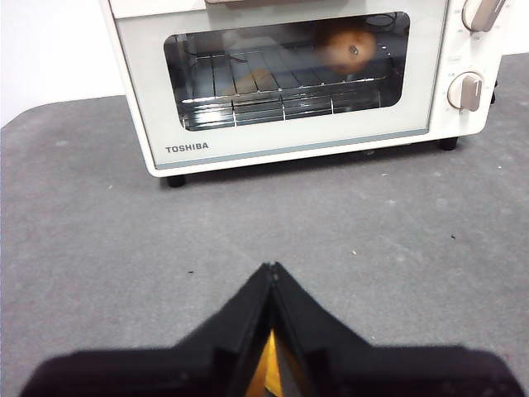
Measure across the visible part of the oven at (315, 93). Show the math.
True span ≈ 35.9 cm
Opposite edges: (126, 93), (493, 93)
Span in pixels = 493 - 126 = 367 px
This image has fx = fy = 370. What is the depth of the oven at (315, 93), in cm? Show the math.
Depth = focal length × true span / span in pixels = 370 × 35.9 / 367 = 36.2 cm
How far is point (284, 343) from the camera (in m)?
0.10
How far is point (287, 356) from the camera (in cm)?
9.2
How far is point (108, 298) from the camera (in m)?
0.29
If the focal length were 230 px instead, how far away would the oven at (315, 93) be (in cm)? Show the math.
Depth = focal length × true span / span in pixels = 230 × 35.9 / 367 = 22.5 cm
